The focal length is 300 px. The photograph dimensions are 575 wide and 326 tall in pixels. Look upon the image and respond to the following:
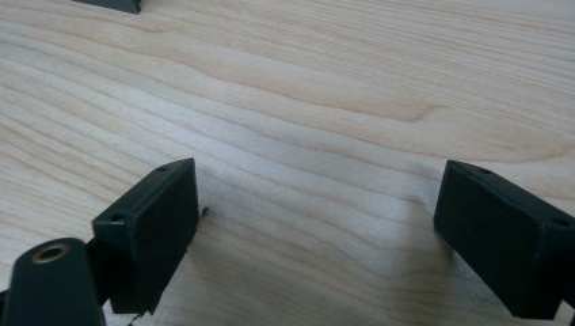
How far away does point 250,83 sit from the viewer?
0.131 meters

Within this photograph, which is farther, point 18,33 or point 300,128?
point 18,33

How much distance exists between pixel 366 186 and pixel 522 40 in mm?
112

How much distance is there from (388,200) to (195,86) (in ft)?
0.307

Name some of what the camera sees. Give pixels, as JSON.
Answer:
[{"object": "basket", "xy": [113, 4]}]

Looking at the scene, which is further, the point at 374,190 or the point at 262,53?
the point at 262,53

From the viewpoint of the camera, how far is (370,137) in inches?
4.62

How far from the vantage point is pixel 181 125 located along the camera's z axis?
12.2 centimetres

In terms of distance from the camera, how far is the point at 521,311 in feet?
0.210

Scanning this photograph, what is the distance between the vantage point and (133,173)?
11.4cm

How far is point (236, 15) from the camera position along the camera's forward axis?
0.151m

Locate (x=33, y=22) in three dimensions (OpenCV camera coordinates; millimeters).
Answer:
(-131, -72, 151)

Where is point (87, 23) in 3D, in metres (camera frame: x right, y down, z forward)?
(-0.102, -0.071, 0.150)

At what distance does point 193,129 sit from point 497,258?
0.109 m

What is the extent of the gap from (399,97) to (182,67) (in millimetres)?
98

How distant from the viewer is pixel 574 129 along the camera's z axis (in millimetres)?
118

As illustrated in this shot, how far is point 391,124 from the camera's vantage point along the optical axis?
12.0 centimetres

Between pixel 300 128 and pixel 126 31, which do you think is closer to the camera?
pixel 300 128
